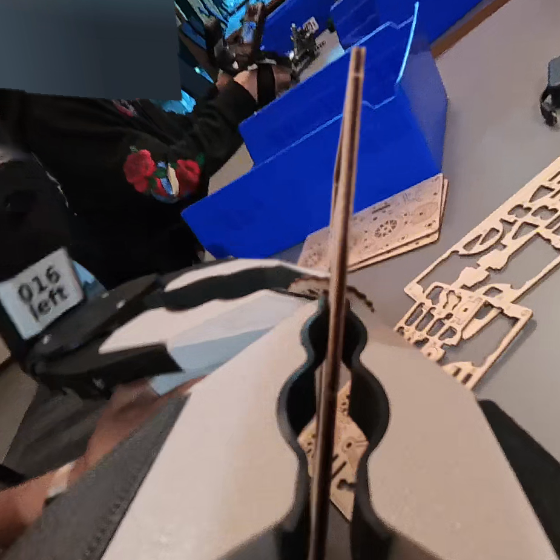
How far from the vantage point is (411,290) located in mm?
373

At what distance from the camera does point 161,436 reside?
0.279 feet

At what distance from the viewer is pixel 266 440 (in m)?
0.082

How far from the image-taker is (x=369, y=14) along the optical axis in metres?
0.911

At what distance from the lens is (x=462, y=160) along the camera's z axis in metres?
0.475

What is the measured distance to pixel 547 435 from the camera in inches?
8.70
